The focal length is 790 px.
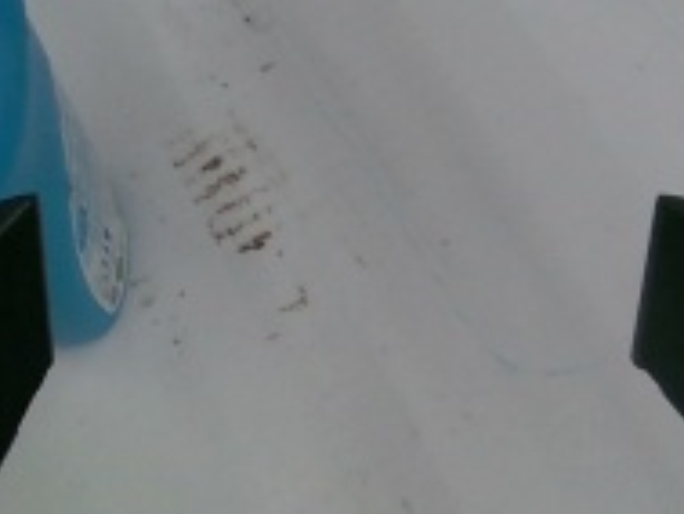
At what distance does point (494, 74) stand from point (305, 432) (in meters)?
0.196

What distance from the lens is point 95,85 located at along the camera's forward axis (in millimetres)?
379

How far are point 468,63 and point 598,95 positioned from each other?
6.4cm

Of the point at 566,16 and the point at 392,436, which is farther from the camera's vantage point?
the point at 566,16

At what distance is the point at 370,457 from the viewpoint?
0.323 meters

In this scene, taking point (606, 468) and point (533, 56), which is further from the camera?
point (533, 56)

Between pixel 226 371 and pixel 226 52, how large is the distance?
0.532 ft

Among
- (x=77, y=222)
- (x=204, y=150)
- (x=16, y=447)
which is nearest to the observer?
(x=77, y=222)

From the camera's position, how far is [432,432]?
0.327 meters

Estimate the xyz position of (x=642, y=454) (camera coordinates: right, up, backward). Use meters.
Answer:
(0.118, -0.077, -0.329)

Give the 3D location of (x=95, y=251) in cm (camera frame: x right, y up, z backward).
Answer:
(-9.2, 0.2, -28.8)

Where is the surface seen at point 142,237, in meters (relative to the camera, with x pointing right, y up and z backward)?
(-0.091, 0.009, -0.352)

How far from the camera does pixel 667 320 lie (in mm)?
99

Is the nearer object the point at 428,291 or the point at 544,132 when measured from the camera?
the point at 428,291

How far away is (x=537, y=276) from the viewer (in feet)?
1.162

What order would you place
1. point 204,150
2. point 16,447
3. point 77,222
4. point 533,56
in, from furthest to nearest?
1. point 533,56
2. point 204,150
3. point 16,447
4. point 77,222

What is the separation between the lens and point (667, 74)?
0.396 m

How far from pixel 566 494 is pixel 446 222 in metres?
0.121

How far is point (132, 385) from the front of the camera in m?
0.327

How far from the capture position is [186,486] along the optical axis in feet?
1.031

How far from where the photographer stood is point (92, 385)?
0.326 meters

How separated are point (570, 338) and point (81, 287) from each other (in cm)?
20.2

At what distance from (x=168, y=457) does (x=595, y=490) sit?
0.168 m
